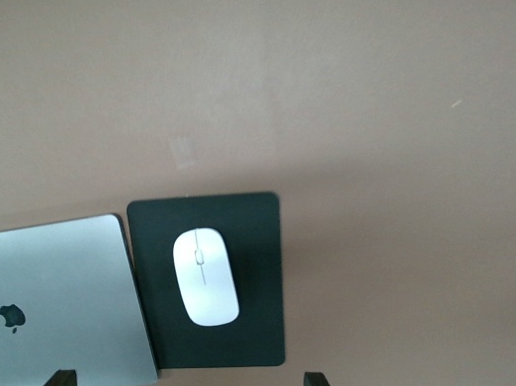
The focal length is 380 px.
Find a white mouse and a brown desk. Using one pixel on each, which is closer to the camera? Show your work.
White mouse: pixel (206, 275), depth ≈ 40.9 cm
Brown desk: pixel (371, 123), depth ≈ 36.9 cm
Compare the depths: 36.9 < 40.9
Closer to the camera: brown desk
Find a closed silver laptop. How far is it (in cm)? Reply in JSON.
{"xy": [25, 306], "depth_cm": 43.8}
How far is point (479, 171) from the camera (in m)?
0.37
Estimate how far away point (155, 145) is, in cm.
38.9
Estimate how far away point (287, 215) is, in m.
0.40
